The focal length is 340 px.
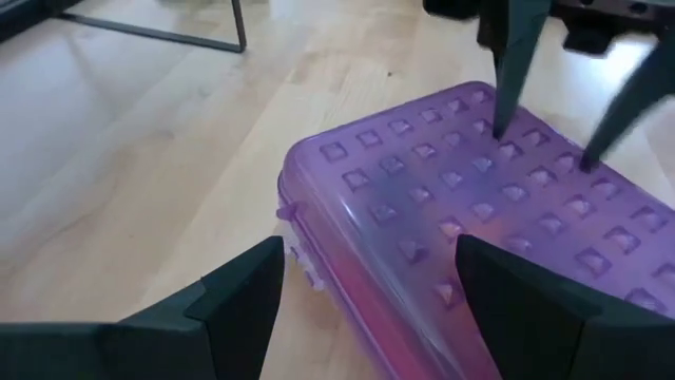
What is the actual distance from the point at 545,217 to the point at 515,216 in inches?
0.48

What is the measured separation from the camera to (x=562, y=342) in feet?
0.206

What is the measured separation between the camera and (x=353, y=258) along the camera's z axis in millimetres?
114

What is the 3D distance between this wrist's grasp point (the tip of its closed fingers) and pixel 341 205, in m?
0.022

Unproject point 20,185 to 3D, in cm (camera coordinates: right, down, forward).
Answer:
(-16.2, -0.4, 17.1)

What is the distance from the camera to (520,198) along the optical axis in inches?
5.18

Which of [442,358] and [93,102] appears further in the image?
[93,102]

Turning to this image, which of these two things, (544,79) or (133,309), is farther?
(544,79)

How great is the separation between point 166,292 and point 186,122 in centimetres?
10.4

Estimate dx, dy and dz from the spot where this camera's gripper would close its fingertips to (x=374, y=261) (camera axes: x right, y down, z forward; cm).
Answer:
(0.1, 0.3, 0.1)

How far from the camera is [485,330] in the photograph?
0.089 m

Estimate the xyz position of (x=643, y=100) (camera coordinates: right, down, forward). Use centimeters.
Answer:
(13.5, -4.1, 15.0)

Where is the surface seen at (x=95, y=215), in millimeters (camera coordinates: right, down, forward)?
(-118, 11, 163)

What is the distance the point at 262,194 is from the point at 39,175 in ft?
0.384

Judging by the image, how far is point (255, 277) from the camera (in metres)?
0.081

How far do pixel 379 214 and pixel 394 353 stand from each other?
4.5cm

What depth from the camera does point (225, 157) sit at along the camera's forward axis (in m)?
0.187

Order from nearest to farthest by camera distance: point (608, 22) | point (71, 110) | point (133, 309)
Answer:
point (133, 309) → point (608, 22) → point (71, 110)

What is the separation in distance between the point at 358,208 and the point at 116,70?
21.0 centimetres

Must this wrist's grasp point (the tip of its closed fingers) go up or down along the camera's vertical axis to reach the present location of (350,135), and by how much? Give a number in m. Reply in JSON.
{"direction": "up", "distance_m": 0.043}

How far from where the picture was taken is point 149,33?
255mm

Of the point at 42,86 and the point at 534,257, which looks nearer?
the point at 534,257

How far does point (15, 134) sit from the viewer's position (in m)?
0.191

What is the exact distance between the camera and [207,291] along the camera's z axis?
0.069 m

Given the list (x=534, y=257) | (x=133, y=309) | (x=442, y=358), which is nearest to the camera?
(x=442, y=358)

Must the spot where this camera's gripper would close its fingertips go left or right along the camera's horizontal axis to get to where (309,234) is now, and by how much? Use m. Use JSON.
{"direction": "left", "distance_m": 0.022}

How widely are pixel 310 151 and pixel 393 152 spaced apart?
0.112 ft
